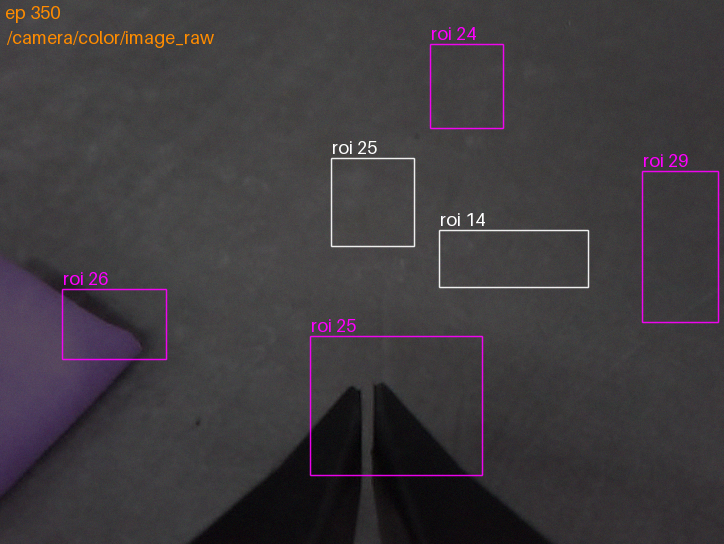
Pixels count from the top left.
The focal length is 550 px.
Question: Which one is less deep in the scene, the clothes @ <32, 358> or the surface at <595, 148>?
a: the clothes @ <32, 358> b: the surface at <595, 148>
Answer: a

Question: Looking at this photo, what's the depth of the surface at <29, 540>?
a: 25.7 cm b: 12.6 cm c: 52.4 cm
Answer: a

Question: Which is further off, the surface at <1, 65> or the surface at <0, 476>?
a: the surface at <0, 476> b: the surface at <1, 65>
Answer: b

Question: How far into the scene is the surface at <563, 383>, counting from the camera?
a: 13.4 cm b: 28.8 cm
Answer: b

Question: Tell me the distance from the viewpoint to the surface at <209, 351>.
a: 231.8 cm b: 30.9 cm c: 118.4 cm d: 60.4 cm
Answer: b

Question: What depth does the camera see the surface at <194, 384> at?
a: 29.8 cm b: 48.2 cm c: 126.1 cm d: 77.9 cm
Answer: a

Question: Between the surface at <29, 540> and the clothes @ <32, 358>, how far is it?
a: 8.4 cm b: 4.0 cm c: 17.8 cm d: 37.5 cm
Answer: a

